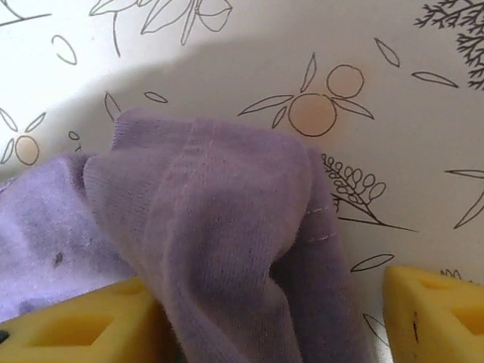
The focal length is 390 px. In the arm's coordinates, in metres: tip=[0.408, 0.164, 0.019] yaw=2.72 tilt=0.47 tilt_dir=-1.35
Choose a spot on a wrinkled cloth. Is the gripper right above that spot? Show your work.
Wrinkled cloth: at (213, 209)
Going straight down, the gripper lands at: (282, 285)
Gap right in the picture ≈ -0.007 m
Gap up in the picture ≈ 0.023 m
Picture right, in the arm's axes = (cos(yaw), sin(yaw)) = (cos(2.72), sin(2.72)) = (-0.912, 0.409)
Picture up, in the arm's axes = (-sin(yaw), cos(yaw)) = (-0.409, -0.912)
Move = gap right × picture right + gap up × picture up = -0.007 × (-0.912, 0.409) + 0.023 × (-0.409, -0.912) = (-0.003, -0.024) m
Target = tip + move = (0.408, 0.164) + (-0.003, -0.024) = (0.405, 0.140) m
Length of the move = √((-0.003)² + (-0.024)²) = 0.024 m
Lined up (within 0.02 m)? 0.024 ≥ 0.02, so no
